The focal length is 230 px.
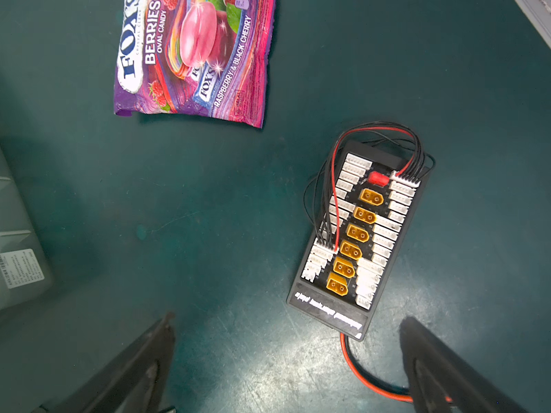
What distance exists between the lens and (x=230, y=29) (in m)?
0.20

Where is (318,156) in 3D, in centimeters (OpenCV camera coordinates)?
(3.9, -4.2, 20.7)

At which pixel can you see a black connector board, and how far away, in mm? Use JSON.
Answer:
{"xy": [360, 232], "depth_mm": 178}

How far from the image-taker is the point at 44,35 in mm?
280

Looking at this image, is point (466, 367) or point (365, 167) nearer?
point (466, 367)

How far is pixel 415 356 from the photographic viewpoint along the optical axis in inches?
3.23

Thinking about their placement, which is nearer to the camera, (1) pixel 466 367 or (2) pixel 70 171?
(1) pixel 466 367

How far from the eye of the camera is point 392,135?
0.19 metres

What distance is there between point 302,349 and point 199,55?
0.848 ft

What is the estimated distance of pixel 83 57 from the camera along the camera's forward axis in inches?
10.52

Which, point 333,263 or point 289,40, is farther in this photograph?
point 289,40

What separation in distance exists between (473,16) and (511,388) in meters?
0.28

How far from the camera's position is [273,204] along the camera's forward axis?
217mm

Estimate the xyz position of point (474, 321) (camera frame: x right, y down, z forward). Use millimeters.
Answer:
(157, 85, 179)

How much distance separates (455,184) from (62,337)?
0.42 m

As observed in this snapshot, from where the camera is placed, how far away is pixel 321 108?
0.676 ft

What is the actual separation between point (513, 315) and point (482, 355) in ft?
0.12

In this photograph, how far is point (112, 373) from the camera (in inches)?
2.65
